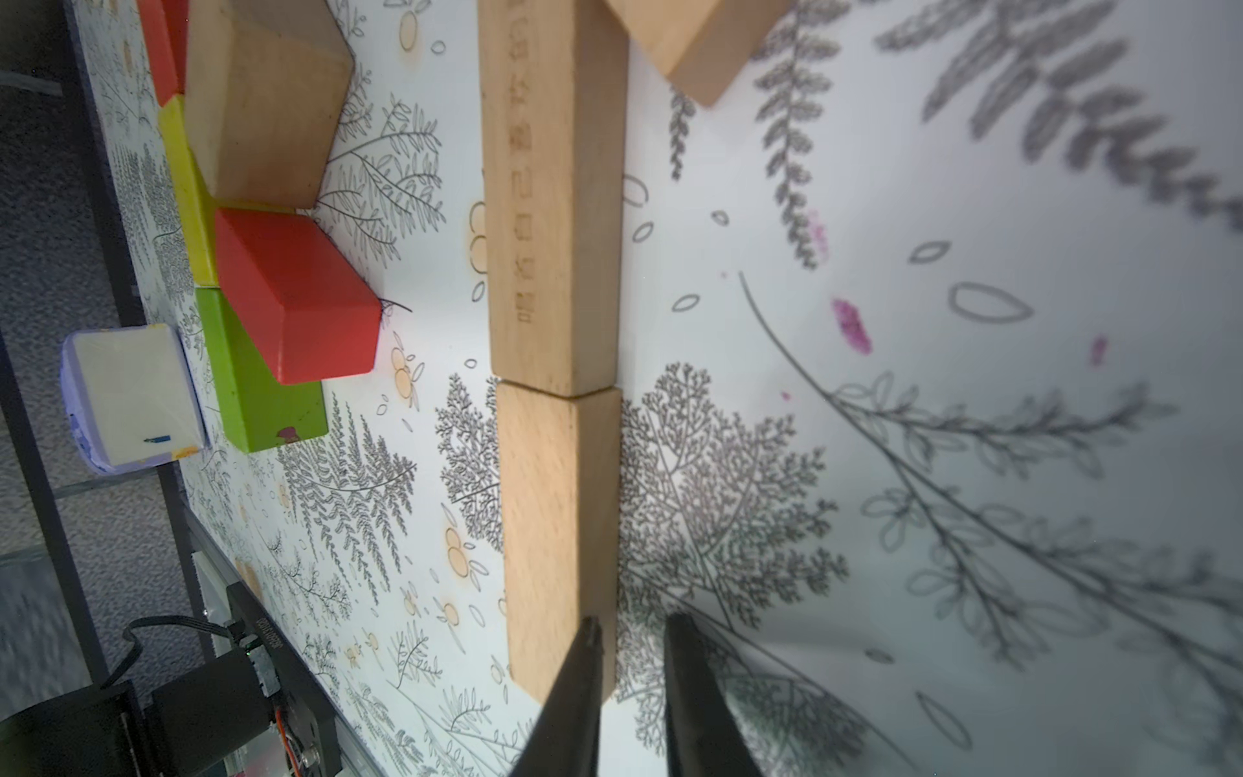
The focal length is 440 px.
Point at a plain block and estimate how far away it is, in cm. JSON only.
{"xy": [269, 63], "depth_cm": 12.3}
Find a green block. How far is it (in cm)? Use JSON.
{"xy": [269, 414], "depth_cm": 18.0}
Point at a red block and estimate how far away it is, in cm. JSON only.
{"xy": [300, 298], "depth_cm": 13.3}
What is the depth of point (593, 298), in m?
0.082
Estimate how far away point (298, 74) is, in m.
0.128
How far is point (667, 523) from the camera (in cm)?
9.3
